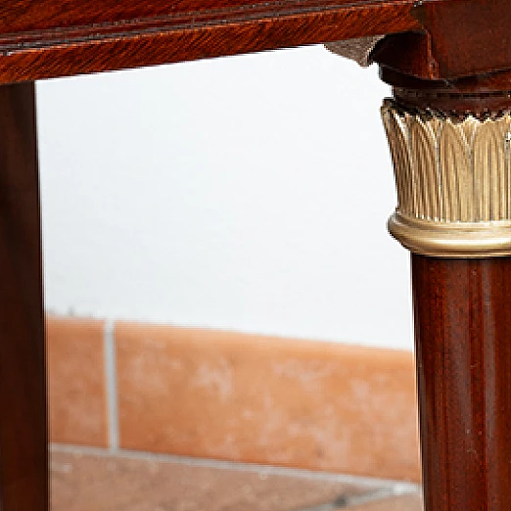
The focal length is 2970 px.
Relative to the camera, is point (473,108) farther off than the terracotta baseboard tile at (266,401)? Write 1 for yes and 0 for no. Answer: 0
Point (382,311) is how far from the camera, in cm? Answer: Around 178.1 centimeters.
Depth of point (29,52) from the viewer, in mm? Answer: Around 973 millimeters.
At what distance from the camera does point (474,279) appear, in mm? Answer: 1050 millimeters from the camera.
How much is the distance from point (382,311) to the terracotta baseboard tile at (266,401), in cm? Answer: 9.4 centimeters
